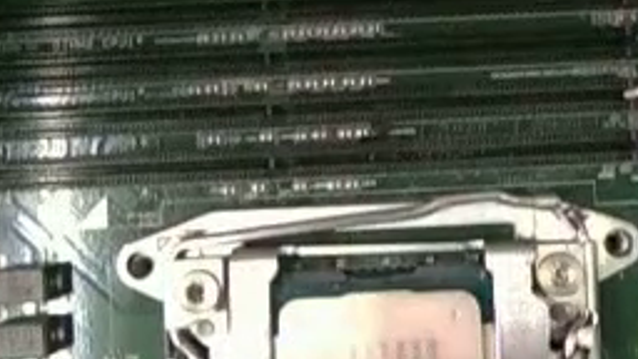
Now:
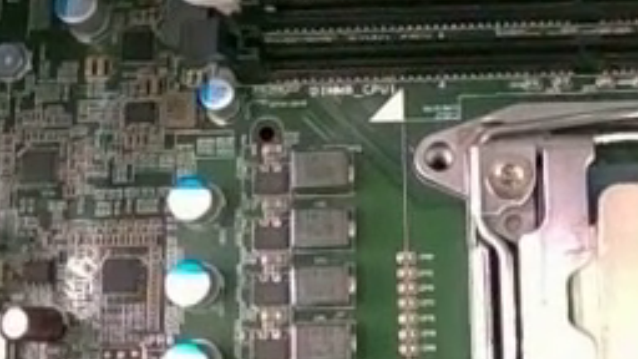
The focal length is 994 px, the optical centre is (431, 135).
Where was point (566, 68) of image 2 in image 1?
[263, 174]
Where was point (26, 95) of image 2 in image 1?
out of view
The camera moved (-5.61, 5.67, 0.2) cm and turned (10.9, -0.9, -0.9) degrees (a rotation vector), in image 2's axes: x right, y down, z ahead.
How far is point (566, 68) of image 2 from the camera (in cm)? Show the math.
Match in image 1: (263, 174)
Lens distortion: small
With the camera's turn undone = (263, 174) rotated by (-10.9, 0.9, 0.9) degrees = (273, 364)
Parallax in y = 364 − 68 = 296 px
Pixels from centre = 364 − 135 = 229 px
Depth = (focal length × move down − pixels from centre × move ahead) / parallax = (994 × 5.67 − 229 × 0.2) / 296 = (5635.98 − 45.8) / 296 = 5590.18 / 296 = 18.9 cm
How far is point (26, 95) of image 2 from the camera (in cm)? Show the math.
Match in image 1: out of view, so can't triangulate
Estimated depth ≈ 18.8 cm
